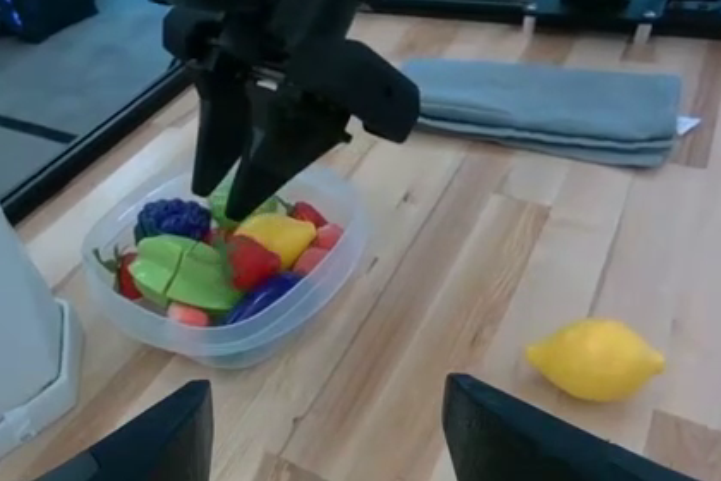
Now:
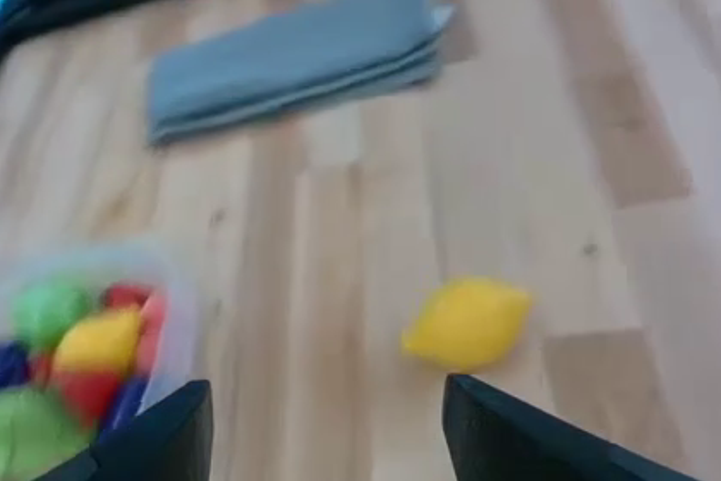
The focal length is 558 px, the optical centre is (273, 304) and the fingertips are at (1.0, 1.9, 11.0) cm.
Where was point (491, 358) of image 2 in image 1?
[599, 398]
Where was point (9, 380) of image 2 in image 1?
[190, 233]
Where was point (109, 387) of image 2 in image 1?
[267, 268]
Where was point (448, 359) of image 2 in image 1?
[559, 382]
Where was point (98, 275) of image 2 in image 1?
[294, 191]
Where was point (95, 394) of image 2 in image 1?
[254, 268]
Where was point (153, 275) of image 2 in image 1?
[337, 213]
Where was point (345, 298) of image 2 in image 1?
[487, 306]
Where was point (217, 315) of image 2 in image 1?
[371, 269]
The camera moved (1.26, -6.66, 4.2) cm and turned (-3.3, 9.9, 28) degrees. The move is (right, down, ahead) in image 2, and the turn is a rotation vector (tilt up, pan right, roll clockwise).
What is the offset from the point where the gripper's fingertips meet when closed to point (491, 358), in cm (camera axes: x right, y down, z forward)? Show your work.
Match in image 1: (599, 398)
Lens distortion: small
Corrected for the turn = (599, 398) rotated by (3.3, -9.9, -28) degrees = (481, 232)
Shift in y = 232 - 358 = -126 px
Pixels from centre = 232 - 304 = -72 px
Depth = (focal length * move down - pixels from centre * move ahead) / shift = (558 * (-6.66) - (-72) * 4.2) / (-126) = (-3716.28 - (-302.4)) / (-126) = -3413.88 / (-126) = 27.1 cm
Right of the camera = (x - centre x) * depth / focal length = (491 - 273) * 27.1 / 558 = 10.6 cm
Down from the camera = (y - centre y) * depth / focal length = (358 - 304) * 27.1 / 558 = 2.6 cm
From the fingertips = (right, down, depth) - fingertips = (10.6, 2.6, 27.1) - (1.0, 1.9, 11.0) = (9.6, 0.7, 16.1) cm
Between the fingers? no
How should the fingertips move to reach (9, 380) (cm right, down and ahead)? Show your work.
Match in image 1: (190, 233)
Lens distortion: small
Corrected for the turn = (190, 233) rotated by (3.3, -9.9, -28) degrees = (57, 271)
Shift in y = 271 - 380 = -109 px
Pixels from centre = 271 - 304 = -33 px
Depth = (focal length * move down - pixels from centre * move ahead) / shift = (558 * (-6.66) - (-33) * 4.2) / (-109) = (-3716.28 - (-138.6)) / (-109) = -3577.68 / (-109) = 32.8 cm
Right of the camera ≈ -15.7 cm
Down from the camera ≈ 4.5 cm
From the fingertips = (right, down, depth) - fingertips = (-15.7, 4.5, 32.8) - (1.0, 1.9, 11.0) = (-16.7, 2.6, 21.8) cm
Between the fingers? no
